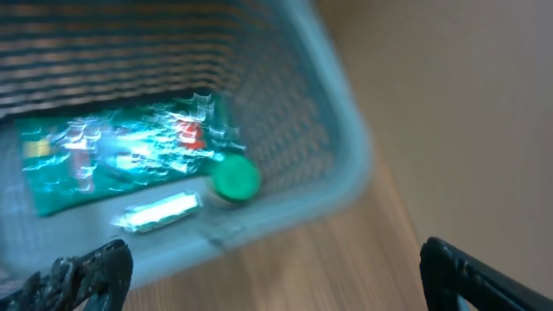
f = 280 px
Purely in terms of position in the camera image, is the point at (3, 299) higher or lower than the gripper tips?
The point at (3, 299) is lower in the camera image.

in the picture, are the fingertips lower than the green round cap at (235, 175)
Yes.

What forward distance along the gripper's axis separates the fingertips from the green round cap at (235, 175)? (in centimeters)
Approximately 27.8 cm.

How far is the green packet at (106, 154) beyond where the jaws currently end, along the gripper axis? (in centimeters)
Roughly 30.0 cm.

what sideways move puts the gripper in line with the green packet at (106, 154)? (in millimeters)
253 mm to the left, roughly.

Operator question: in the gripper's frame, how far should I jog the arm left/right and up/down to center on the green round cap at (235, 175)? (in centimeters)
It's 6.0 cm to the left and 13.0 cm down.

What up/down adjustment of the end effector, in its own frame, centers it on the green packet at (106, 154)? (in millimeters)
The TCP, moving up or down in the gripper's own frame to center on the green packet at (106, 154), needs to go 107 mm down.

